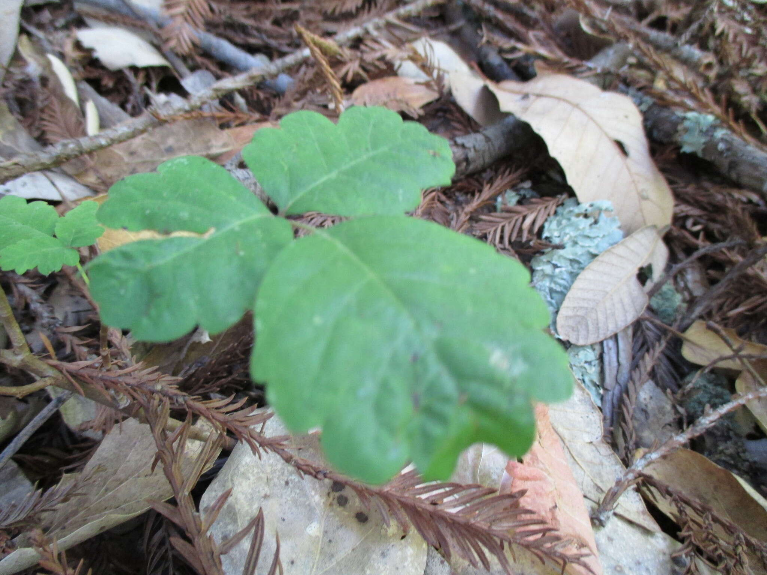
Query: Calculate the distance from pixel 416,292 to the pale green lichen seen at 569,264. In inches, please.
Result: 3.5
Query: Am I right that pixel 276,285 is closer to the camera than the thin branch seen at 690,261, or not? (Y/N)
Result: Y
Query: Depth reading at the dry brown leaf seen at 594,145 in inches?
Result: 6.3
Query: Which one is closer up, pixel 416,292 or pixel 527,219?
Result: pixel 416,292
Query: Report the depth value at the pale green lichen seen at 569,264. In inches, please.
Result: 5.7
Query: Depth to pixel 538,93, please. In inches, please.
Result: 6.6
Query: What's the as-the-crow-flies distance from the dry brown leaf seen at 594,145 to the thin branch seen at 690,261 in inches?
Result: 1.7
